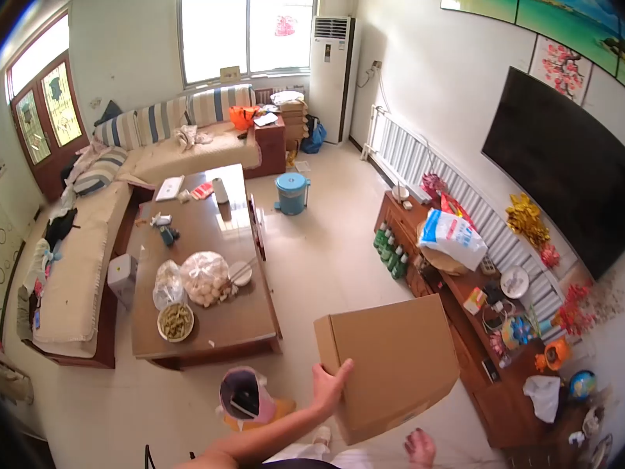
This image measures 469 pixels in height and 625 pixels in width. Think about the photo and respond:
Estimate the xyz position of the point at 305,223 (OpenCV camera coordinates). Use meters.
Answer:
(-0.063, -0.092, 2.057)

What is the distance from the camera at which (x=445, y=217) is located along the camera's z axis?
4.504 feet

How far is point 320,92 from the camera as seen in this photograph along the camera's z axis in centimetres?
241.0

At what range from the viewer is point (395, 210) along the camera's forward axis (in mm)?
1663

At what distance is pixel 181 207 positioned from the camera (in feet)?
4.729

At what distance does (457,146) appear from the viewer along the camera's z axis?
1.382 m

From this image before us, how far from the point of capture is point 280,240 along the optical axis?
1.855 metres

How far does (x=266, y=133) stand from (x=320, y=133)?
81.0cm

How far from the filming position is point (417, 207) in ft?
4.988

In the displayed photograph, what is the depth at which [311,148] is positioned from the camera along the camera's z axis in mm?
2660

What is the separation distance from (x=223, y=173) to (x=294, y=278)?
95.1 cm

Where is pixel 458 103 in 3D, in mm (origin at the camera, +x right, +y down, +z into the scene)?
(994, -904, 1243)

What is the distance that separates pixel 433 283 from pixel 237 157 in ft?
6.656

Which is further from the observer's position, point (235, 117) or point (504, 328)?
point (235, 117)

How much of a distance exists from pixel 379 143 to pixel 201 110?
2.077m

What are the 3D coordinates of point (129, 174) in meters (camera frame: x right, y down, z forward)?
(-2.041, -0.655, 2.030)

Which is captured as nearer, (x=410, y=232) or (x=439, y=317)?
(x=439, y=317)

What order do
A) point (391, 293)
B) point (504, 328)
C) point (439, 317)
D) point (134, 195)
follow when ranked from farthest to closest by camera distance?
point (134, 195) > point (391, 293) > point (504, 328) > point (439, 317)

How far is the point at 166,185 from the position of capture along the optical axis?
5.277ft

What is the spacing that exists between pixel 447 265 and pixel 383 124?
1655 millimetres

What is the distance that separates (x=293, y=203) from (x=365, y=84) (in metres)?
1.635

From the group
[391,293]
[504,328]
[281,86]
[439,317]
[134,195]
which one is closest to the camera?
[439,317]

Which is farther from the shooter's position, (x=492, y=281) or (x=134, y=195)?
(x=134, y=195)
